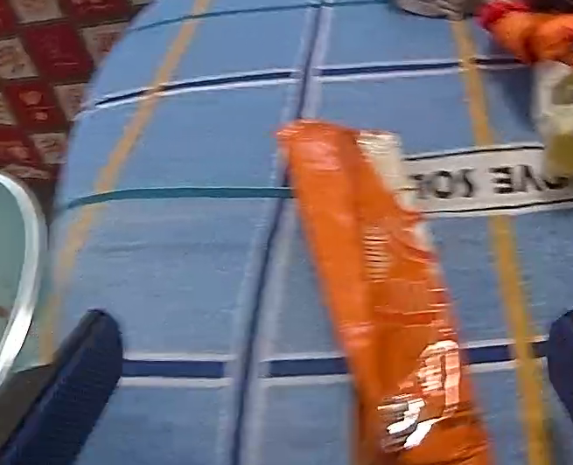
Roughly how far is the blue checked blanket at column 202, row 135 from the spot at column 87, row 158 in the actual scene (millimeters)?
About 59 millimeters.
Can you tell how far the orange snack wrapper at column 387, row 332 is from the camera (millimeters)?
About 139 millimeters.
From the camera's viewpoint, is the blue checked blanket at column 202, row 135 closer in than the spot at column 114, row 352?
No.
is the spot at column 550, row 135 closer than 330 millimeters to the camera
Yes.
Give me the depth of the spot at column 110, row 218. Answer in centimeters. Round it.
About 21 centimeters.
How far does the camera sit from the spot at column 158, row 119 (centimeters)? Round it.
About 25 centimeters.
